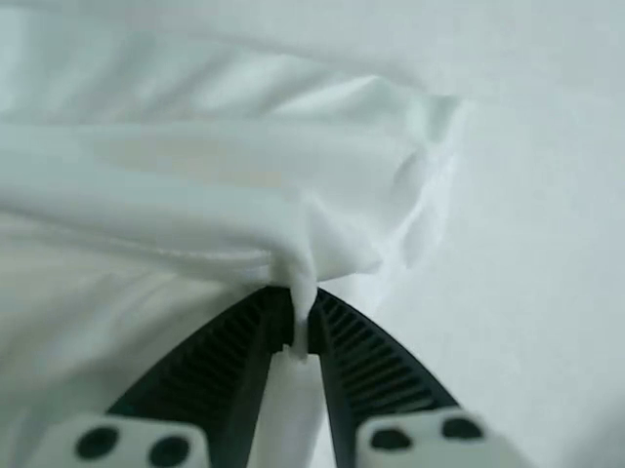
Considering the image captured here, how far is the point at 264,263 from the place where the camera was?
0.13 meters

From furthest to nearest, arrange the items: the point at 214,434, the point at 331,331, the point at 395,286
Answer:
the point at 395,286
the point at 331,331
the point at 214,434

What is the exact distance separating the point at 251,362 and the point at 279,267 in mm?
37

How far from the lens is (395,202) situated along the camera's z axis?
0.13m

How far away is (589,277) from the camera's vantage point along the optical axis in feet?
0.47

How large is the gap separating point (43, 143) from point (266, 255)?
6.9 centimetres

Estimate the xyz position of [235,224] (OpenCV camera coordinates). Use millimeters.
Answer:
(-25, -3, 126)

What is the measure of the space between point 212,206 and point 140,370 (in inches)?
2.08

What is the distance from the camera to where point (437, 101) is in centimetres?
13.1

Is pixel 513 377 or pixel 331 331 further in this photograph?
pixel 513 377

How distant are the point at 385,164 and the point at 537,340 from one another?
0.246 feet

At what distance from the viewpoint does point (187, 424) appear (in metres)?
0.08

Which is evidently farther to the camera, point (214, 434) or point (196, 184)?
point (196, 184)

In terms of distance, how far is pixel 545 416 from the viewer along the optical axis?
143 mm

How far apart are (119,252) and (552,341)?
0.446 ft

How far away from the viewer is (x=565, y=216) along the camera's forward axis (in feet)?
0.46

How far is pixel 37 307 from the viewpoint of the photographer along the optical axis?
123 millimetres

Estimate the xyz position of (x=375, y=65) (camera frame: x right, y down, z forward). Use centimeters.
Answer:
(1.6, -4.9, 12.8)

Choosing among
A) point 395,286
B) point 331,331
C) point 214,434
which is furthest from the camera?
point 395,286

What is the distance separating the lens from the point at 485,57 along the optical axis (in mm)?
133

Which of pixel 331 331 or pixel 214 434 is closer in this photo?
pixel 214 434

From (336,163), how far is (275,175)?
1.8cm

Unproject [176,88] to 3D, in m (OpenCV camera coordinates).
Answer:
(-0.040, -0.041, 0.123)
